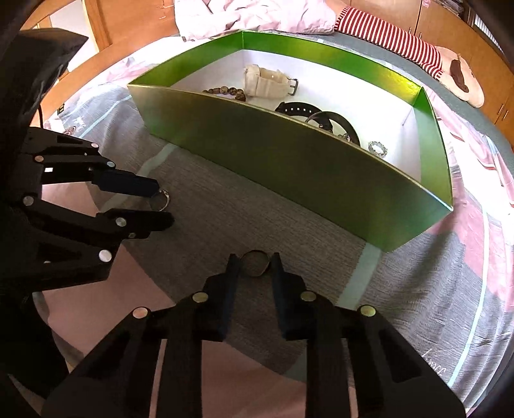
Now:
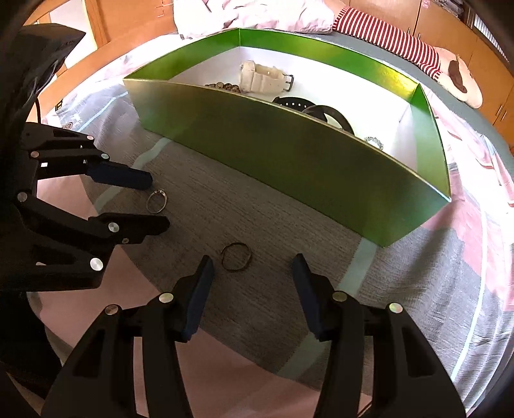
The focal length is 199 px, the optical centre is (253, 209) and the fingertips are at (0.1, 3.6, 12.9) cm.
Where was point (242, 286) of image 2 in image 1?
[250, 291]
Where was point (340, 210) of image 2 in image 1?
[347, 218]
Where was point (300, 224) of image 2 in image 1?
[306, 231]
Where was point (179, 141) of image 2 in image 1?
[185, 147]
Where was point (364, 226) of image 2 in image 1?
[369, 232]
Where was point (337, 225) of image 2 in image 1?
[342, 231]
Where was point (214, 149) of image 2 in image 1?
[222, 157]
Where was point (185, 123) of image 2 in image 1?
[190, 129]
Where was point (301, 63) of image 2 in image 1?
[305, 66]
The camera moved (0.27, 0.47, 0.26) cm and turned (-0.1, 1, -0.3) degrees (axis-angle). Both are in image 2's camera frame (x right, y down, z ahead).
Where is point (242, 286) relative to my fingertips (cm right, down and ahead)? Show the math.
Match in image 1: (250, 291)
Lens distortion: small
Without the rotation = (250, 291) rotated by (0.1, -1, 0.3) degrees = (246, 291)
Disparity in y = 291 - 286 = 5 px, too small to triangulate
Estimated depth ~ 11.9 cm
Right of the camera ~ -0.7 cm
Down from the camera ~ 4.9 cm
From the fingertips = (right, down, depth) - fingertips = (-0.7, 4.9, 11.9) - (0.1, 3.6, 12.9) = (-0.8, 1.3, -1.0) cm
Would closing now pinch that exact spot? yes
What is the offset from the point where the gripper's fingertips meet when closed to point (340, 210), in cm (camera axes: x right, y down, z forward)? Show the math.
Match in image 1: (347, 218)
Lens distortion: small
Without the rotation = (347, 218) rotated by (0.1, -1, 0.3) degrees = (343, 218)
Disparity in y = 218 - 210 = 8 px, too small to triangulate
Estimated depth ~ 12.7 cm
Right of the camera ~ 6.0 cm
Down from the camera ~ 0.1 cm
From the fingertips = (right, down, depth) - fingertips = (6.0, 0.1, 12.7) - (0.1, 3.6, 12.9) = (5.9, -3.5, -0.2) cm
Would closing now pinch that exact spot? no
